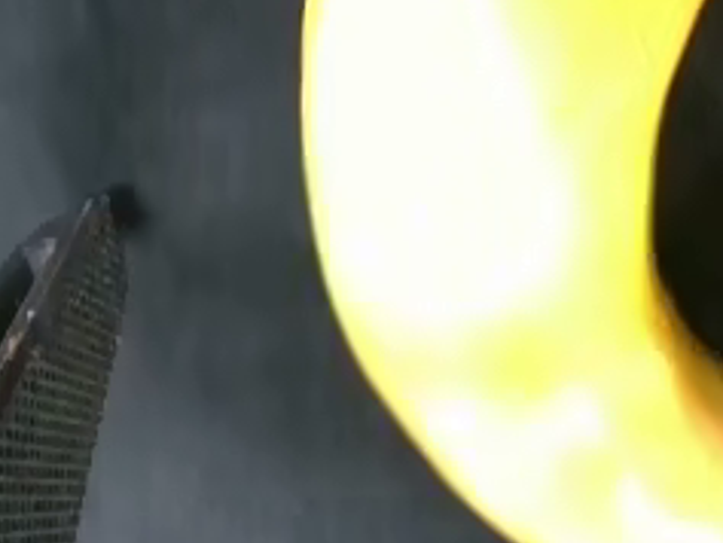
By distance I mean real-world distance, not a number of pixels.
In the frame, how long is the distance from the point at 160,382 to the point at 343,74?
0.08 meters

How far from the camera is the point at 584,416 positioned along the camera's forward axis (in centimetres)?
10.9

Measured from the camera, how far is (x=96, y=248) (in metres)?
0.12

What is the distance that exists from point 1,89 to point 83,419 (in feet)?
0.13

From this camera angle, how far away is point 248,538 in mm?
180

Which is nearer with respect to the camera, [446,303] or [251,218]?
[446,303]

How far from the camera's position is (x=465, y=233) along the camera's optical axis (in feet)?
0.30

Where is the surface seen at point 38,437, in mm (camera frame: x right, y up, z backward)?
(-32, -16, -99)

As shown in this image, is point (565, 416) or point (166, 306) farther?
point (166, 306)

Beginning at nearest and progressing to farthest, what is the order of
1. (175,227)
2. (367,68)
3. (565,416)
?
(367,68) < (565,416) < (175,227)

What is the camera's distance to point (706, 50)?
113mm

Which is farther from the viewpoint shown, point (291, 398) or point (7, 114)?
point (291, 398)

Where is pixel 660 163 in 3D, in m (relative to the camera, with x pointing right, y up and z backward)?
(0.038, 0.014, -0.125)

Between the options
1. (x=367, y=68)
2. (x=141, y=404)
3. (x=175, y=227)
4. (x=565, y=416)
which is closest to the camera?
(x=367, y=68)

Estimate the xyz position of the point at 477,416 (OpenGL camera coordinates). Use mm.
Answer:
(13, -16, -108)

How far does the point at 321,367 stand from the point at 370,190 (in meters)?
0.06

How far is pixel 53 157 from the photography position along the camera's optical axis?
120 mm

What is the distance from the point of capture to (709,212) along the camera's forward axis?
0.428ft

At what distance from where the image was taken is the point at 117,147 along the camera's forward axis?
4.72 inches

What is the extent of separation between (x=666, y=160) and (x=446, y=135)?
4.9 cm

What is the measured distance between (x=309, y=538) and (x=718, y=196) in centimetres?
9.6

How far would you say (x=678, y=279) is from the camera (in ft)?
0.46
